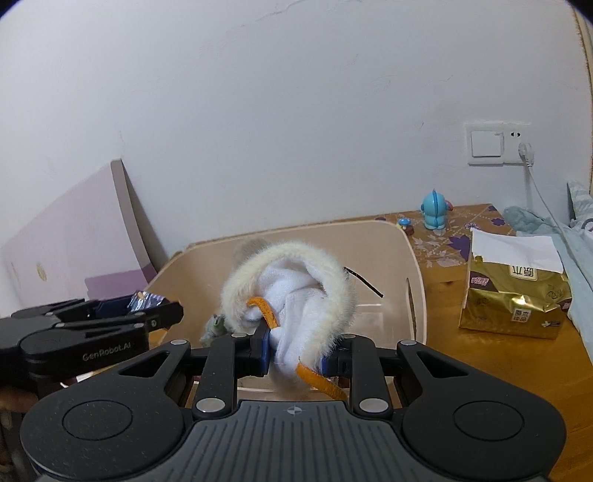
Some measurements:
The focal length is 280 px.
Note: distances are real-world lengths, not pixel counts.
Any idea how far the spot at pixel [419, 103] is from the spot at pixel [164, 46]?
Answer:
21.1 in
How far does the spot at pixel [453, 73] lie from the point of view of this shot?
Answer:
14.1 in
So how far away from us is the spot at pixel [419, 103] in this picture?
Answer:
16.2 in
between the spot at pixel [461, 267] and the spot at pixel [262, 258] which is further from camera
Answer:
the spot at pixel [461, 267]
How far off is the spot at pixel [335, 271] from whoever took this picture?
Answer:
4.8 in
